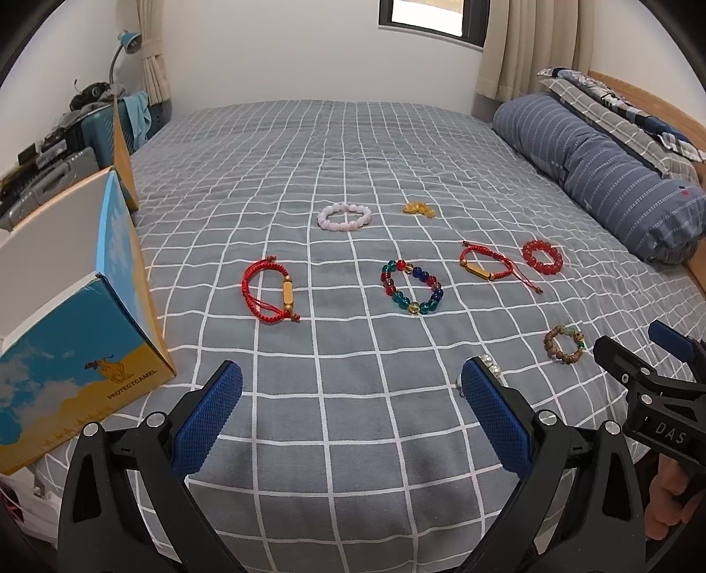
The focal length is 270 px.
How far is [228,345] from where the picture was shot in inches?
8.12

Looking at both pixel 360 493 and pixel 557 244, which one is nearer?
pixel 360 493

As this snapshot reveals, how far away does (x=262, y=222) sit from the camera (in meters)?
0.34

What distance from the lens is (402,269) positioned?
0.29 metres

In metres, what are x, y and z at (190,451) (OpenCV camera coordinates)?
(-0.049, 0.049, 0.061)

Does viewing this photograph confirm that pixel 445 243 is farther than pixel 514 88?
No

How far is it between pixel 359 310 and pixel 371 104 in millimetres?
1065

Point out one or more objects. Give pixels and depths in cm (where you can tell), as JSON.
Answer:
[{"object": "grey checked bed", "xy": [353, 154], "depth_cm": 59.8}, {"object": "rolled striped duvet", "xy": [605, 172]}]

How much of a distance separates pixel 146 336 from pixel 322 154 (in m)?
0.57

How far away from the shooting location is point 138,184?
0.48 meters

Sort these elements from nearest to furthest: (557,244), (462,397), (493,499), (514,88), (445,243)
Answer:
(493,499), (462,397), (445,243), (557,244), (514,88)

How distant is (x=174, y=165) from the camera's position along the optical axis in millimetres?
561

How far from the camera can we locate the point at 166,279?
253mm

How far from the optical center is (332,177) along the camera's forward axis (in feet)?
1.56

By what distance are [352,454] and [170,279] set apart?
0.25m

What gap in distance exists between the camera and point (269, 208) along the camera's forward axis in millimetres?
371

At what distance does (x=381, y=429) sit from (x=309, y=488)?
0.209 feet

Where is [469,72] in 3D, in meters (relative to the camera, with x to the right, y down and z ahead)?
(0.547, -1.007, 0.860)
